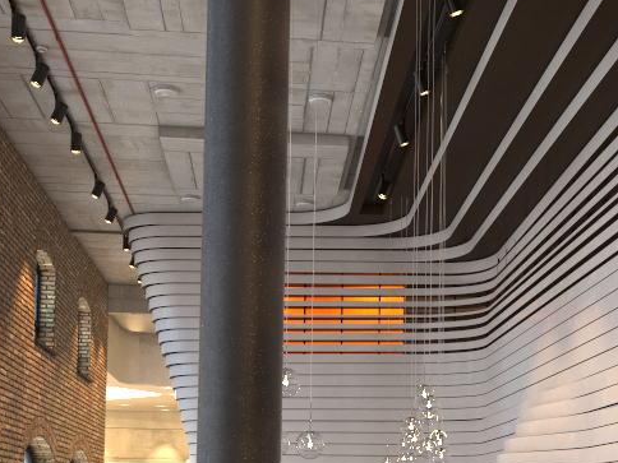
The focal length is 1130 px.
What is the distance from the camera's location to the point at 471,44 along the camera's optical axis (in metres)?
11.2

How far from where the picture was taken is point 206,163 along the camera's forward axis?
5.20 metres

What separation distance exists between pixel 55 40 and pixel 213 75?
23.5 ft

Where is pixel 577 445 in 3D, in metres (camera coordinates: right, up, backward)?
(2.74, -2.15, -11.20)

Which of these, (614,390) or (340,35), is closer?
(614,390)

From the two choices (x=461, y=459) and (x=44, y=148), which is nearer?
(x=44, y=148)

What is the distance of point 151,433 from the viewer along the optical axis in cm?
3797

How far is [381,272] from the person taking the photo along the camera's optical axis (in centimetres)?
1789

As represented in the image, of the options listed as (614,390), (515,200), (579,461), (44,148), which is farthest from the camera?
(44,148)

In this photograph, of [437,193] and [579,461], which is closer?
[579,461]

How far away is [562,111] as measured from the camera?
11.8 meters

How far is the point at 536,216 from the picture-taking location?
14.4m

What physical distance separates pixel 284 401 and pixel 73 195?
14.5 feet

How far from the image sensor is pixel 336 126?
14.2m

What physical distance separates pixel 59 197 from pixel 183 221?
6.24 feet

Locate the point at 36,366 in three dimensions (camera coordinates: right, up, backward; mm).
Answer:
(-3959, -1966, -16561)

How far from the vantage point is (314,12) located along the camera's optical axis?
35.5 ft

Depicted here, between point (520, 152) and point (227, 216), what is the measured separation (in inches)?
337

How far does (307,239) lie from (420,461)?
392cm

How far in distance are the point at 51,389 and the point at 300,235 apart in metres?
4.60

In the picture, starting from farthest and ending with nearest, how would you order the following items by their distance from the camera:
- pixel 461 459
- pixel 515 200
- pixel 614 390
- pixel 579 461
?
pixel 461 459, pixel 515 200, pixel 579 461, pixel 614 390

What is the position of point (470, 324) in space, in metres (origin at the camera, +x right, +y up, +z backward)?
(2.45, -1.39, -17.05)

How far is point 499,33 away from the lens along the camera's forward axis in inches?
414
